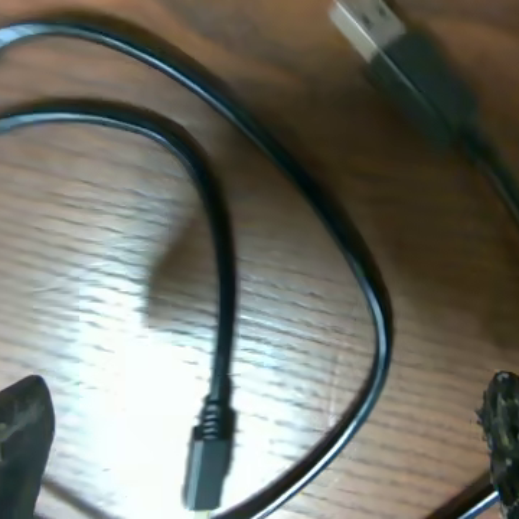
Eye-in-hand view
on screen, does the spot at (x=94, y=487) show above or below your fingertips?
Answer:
Below.
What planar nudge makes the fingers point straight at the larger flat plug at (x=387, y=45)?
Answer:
Right by 2.6 cm; up by 7.1 cm.
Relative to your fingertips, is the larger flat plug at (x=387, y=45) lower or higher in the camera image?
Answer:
Higher.
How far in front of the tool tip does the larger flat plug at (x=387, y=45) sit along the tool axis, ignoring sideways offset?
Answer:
About 3.5 cm.
